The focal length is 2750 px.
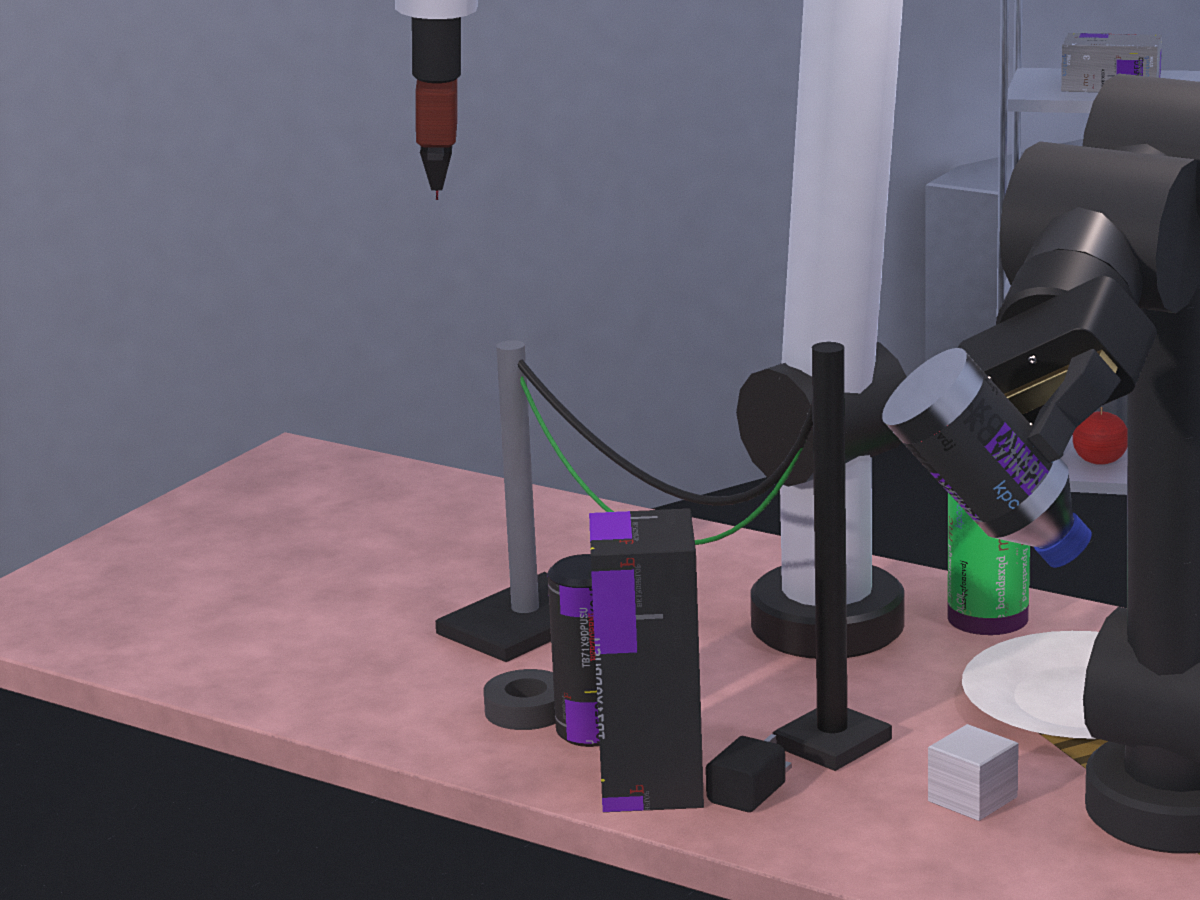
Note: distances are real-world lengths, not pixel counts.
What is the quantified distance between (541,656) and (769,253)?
2.497 m

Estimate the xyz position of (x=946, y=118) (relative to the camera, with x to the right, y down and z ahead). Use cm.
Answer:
(59.1, -56.5, 468.9)

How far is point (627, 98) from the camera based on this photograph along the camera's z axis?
14.248 ft

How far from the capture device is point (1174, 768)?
1.831m

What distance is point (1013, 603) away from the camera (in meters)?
2.149

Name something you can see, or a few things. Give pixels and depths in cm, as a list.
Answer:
- charger (746, 773): 189.5 cm
- bottle (986, 456): 148.8 cm

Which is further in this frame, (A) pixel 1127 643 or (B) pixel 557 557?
(B) pixel 557 557

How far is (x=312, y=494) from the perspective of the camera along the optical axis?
8.152 ft

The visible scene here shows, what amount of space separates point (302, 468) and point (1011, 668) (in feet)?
2.510

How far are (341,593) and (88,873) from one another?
1415 mm

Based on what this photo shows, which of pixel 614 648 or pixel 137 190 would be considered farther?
pixel 137 190

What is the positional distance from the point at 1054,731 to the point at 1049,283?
495mm

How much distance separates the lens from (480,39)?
417.4 cm

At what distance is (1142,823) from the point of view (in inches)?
71.92

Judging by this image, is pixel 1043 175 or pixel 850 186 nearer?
pixel 1043 175

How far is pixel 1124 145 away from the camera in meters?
1.663

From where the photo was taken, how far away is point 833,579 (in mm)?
1935

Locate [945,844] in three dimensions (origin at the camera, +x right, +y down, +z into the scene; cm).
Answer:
(23.3, 26.6, 185.5)
